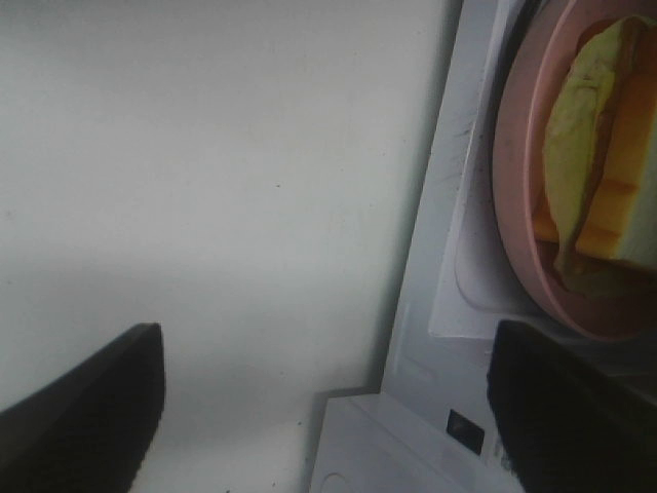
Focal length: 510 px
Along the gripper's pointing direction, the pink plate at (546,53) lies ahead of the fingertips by 0.132 meters.
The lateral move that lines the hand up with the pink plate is 0.097 meters right.
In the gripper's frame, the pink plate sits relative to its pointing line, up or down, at 0.062 meters up.
